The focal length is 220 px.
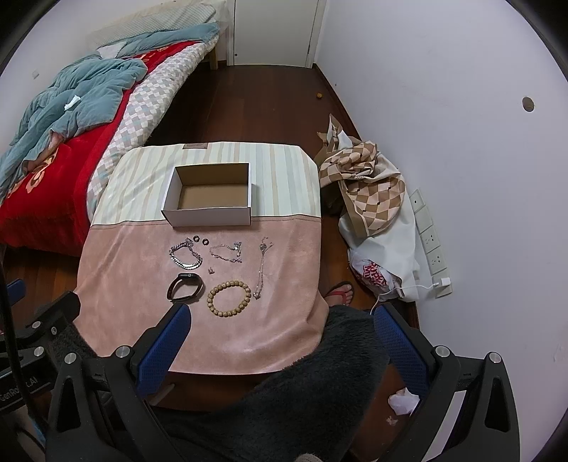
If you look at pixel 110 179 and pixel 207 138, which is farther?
pixel 207 138

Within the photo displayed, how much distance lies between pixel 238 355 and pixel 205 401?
551 mm

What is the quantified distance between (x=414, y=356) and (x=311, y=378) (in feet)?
0.895

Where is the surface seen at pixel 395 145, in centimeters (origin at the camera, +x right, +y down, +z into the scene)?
(54.6, -46.1, 88.4)

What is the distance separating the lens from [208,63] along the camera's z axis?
1668 mm

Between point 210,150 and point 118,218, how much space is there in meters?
0.307

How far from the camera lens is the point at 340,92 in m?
1.401

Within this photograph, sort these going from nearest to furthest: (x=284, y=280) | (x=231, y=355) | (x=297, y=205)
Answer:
(x=231, y=355), (x=284, y=280), (x=297, y=205)

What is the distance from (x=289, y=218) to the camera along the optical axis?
47.9 cm

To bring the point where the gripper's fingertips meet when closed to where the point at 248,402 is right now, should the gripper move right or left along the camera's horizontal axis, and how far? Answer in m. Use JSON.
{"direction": "left", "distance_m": 0.057}

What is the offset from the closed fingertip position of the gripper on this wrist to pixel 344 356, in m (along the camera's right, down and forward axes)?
(0.095, 0.144, 0.169)

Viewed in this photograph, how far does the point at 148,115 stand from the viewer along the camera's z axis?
61.4 centimetres

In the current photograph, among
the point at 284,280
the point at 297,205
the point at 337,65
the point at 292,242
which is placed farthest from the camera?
the point at 337,65

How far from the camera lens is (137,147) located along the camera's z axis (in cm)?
58.0

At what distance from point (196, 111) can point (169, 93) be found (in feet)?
2.178

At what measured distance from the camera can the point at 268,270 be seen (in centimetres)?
42.5

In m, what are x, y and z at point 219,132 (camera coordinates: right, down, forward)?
(-0.397, -0.683, 1.218)

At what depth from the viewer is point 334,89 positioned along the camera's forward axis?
4.878ft

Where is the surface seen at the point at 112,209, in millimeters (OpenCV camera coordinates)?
(-439, -83, 432)

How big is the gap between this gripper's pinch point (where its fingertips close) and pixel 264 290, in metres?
0.286

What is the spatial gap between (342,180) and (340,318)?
596 mm

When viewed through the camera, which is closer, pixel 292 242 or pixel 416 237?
pixel 292 242

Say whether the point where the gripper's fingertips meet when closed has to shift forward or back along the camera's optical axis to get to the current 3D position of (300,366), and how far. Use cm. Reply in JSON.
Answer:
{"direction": "forward", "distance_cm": 18.0}

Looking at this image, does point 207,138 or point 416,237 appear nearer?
point 416,237

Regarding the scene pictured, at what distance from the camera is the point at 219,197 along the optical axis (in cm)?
48.0

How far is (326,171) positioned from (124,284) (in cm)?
77.4

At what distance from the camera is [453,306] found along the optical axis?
0.581m
